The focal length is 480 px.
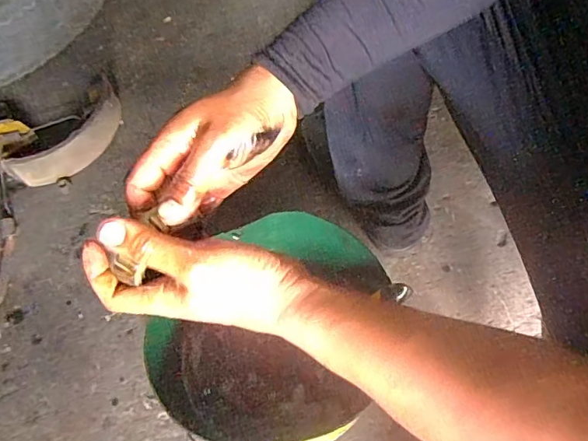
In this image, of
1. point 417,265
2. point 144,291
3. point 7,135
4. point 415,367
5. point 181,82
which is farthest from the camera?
point 181,82

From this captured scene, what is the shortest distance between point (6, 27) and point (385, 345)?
94.6cm

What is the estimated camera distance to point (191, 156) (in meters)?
0.341

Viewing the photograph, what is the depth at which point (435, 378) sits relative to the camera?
0.907ft

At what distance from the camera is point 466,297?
0.727 m

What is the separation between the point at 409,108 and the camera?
0.609 metres

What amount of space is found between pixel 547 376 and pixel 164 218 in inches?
9.96

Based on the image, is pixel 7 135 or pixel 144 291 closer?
pixel 144 291

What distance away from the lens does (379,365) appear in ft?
0.969

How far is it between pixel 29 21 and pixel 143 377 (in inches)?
27.85

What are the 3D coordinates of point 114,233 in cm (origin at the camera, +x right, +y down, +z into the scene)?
(-11.9, 0.9, 31.9)

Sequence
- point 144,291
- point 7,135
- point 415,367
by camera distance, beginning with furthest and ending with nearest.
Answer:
point 7,135 → point 144,291 → point 415,367

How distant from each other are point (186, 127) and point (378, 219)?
409mm

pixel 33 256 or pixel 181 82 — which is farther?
pixel 181 82

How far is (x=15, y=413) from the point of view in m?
0.695

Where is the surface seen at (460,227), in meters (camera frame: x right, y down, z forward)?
(0.269, 0.011, 0.785)

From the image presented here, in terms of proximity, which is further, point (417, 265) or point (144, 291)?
point (417, 265)

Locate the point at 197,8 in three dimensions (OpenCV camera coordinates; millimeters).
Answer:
(-218, -484, 1081)

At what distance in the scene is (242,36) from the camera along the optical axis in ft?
3.379

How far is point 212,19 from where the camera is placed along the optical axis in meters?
1.059

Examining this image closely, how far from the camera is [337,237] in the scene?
60.8 centimetres

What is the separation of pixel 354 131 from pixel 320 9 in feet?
0.957

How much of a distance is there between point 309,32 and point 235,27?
0.752 metres
